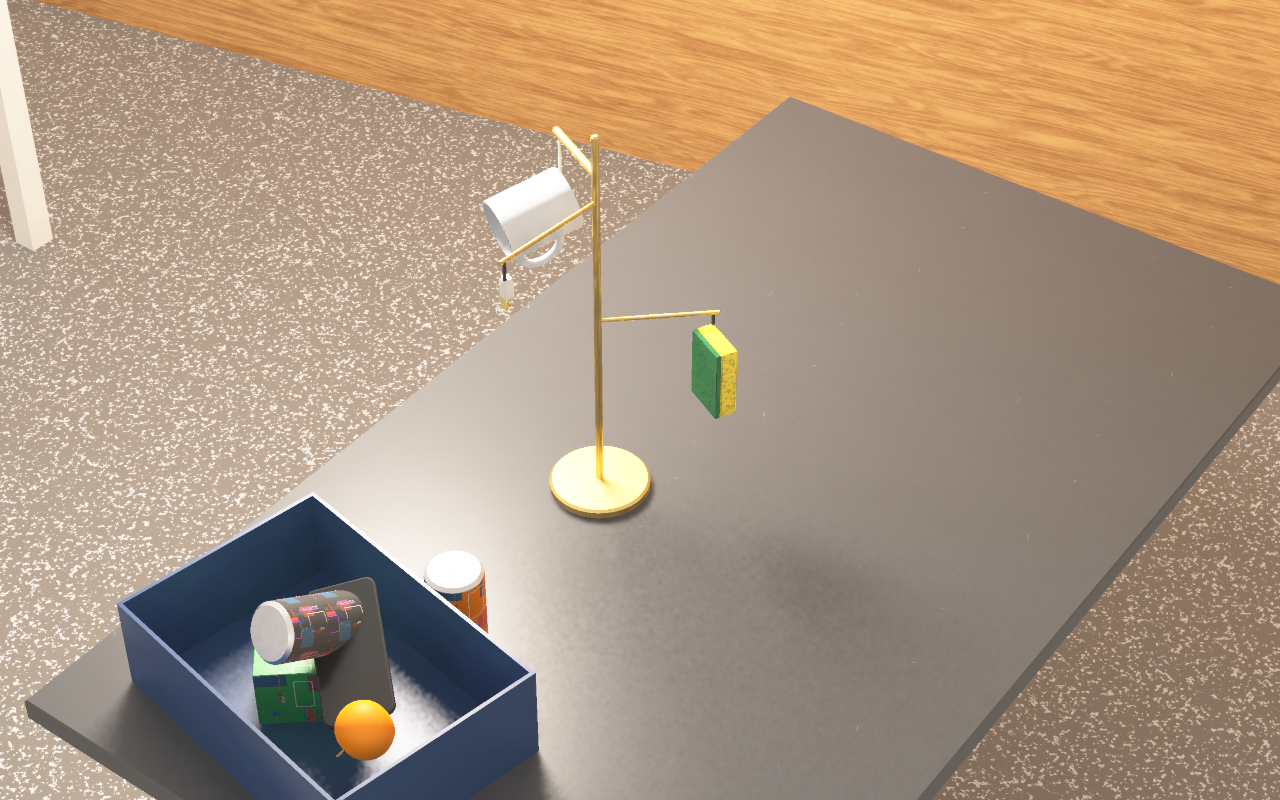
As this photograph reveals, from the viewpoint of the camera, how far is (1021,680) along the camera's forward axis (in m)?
2.607

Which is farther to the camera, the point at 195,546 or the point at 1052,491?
the point at 195,546

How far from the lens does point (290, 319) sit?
14.719 feet

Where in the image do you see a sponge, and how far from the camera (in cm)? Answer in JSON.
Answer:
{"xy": [714, 371], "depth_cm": 265.0}

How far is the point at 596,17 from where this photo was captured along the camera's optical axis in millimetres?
4736

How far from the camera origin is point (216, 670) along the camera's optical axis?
2606 millimetres

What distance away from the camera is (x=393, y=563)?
2572mm

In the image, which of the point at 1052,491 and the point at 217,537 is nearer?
the point at 1052,491

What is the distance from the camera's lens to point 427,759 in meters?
2.381

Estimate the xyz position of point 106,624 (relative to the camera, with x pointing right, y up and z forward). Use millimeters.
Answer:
(-870, -366, 3865)

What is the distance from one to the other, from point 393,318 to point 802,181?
1.355m

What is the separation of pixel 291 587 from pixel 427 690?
9.03 inches

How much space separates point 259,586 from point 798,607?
0.608m

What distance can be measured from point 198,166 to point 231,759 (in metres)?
2.603

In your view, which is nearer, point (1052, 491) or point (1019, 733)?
point (1052, 491)

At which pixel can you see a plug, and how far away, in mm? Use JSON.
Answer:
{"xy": [506, 292], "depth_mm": 2468}

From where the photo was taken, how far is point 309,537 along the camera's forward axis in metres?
2.683

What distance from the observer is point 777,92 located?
465.5 cm

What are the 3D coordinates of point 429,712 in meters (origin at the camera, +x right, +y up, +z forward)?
(-0.227, -0.337, 2.558)
